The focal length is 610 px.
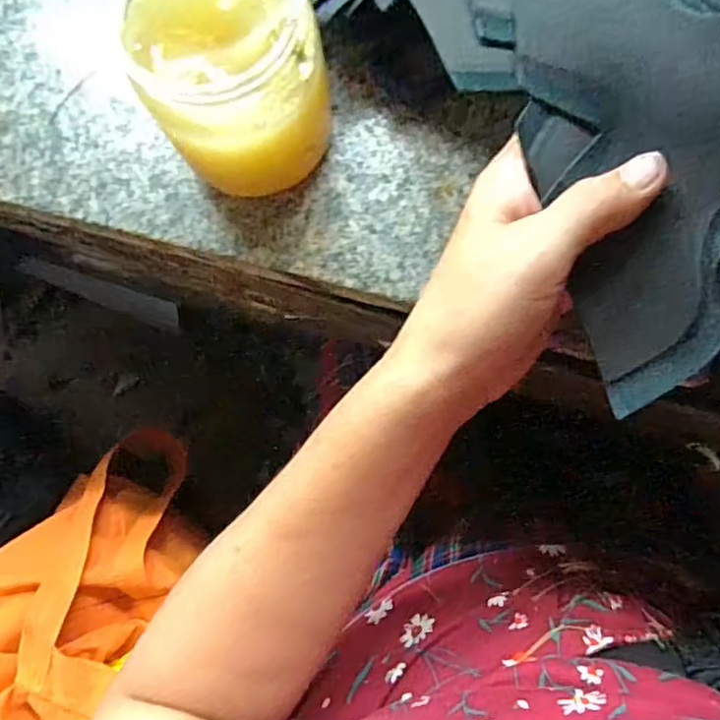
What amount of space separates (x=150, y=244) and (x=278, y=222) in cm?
6.5

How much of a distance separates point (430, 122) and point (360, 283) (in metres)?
0.09

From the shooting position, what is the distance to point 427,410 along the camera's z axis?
23.7cm

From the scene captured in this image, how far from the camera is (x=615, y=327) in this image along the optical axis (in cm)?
23.4

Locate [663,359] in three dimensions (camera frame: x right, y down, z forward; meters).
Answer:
(0.118, 0.001, 0.230)

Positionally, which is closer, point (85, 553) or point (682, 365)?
point (682, 365)

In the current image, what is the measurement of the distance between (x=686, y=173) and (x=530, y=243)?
0.07 m

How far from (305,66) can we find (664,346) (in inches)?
6.84

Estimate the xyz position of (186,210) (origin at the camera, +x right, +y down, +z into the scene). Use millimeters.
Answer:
(-83, -71, 309)

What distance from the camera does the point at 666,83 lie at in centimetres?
22.3

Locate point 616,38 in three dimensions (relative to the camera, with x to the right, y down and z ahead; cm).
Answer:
(9.3, -11.4, 22.6)

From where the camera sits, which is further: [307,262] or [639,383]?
[307,262]

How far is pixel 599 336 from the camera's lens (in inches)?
9.26

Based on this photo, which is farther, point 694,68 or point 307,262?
point 307,262

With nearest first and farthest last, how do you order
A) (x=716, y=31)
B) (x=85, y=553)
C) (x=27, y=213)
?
1. (x=716, y=31)
2. (x=27, y=213)
3. (x=85, y=553)

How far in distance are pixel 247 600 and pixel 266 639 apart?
2.2 cm

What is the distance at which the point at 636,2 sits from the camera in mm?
227

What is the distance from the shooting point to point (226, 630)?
260 millimetres

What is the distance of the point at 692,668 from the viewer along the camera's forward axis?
28.5 cm

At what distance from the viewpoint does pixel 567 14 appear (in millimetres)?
231

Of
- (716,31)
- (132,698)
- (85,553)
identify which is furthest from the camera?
(85,553)

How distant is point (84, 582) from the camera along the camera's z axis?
426mm

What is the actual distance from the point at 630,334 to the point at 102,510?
420 mm
